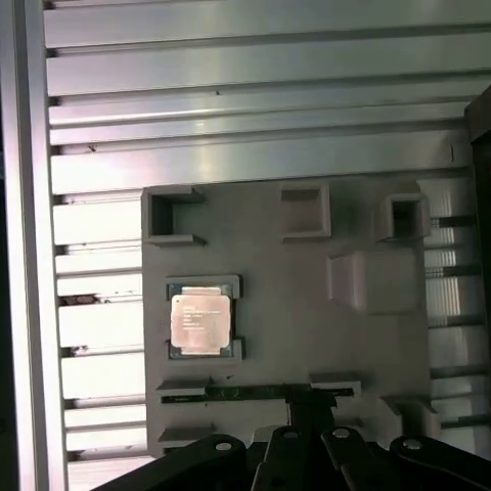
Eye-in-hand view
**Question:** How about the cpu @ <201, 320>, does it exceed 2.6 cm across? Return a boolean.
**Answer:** True

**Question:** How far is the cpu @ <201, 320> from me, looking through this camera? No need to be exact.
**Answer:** About 29 cm

